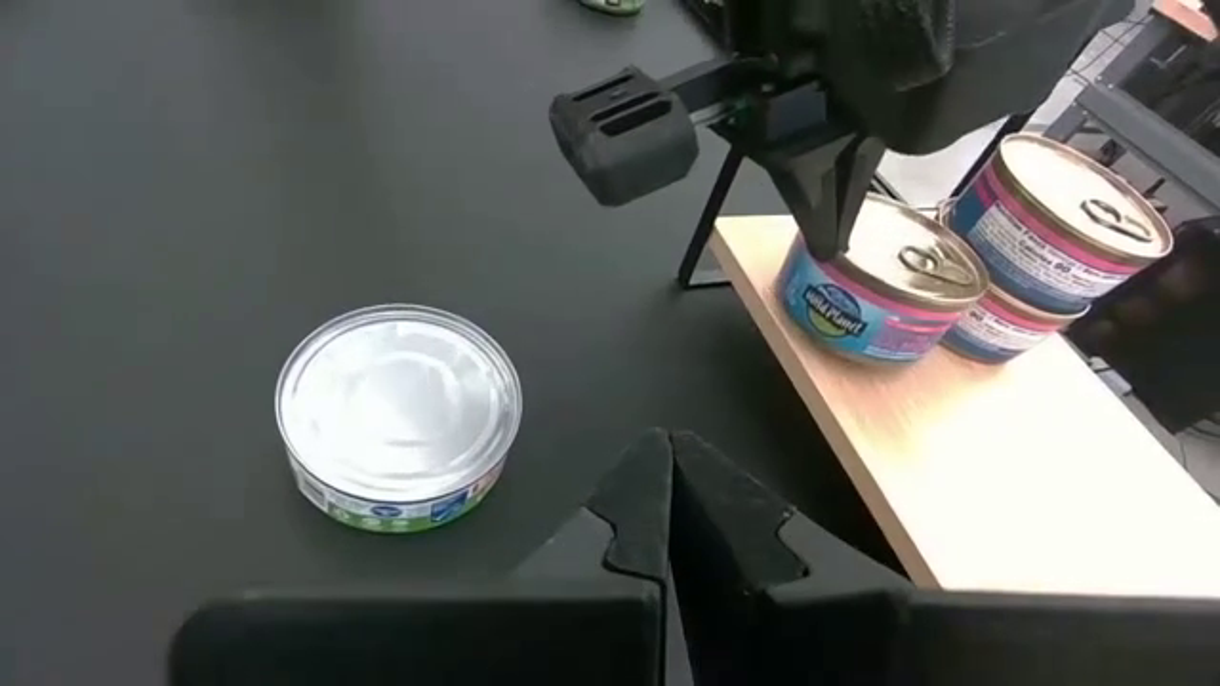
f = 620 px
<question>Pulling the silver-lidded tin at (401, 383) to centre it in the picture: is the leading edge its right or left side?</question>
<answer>right</answer>
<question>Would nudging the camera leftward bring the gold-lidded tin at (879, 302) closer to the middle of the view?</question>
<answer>no</answer>
